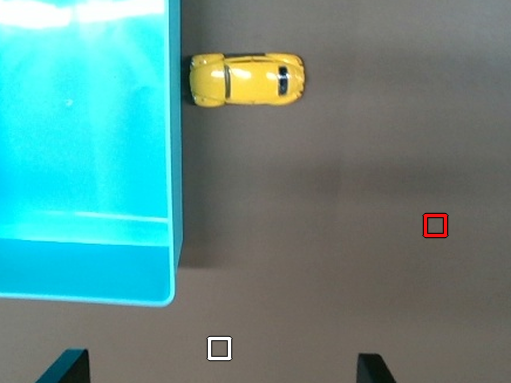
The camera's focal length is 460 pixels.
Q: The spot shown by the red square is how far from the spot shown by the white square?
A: approx. 28.6 cm
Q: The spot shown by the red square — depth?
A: approx. 48.5 cm
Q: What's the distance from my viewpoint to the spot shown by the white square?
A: approx. 54.0 cm
